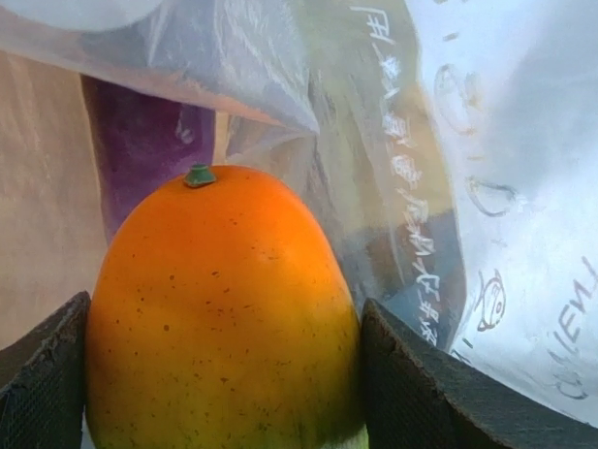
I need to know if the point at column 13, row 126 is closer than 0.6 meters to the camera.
yep
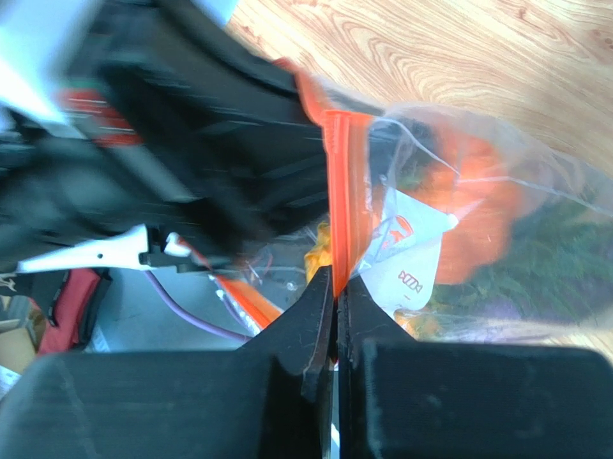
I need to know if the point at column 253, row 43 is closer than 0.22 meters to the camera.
nope
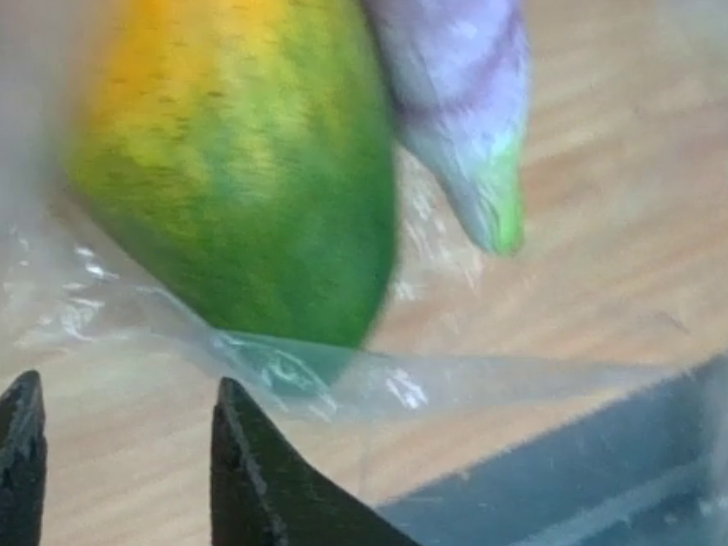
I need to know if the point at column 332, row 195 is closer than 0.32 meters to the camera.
yep
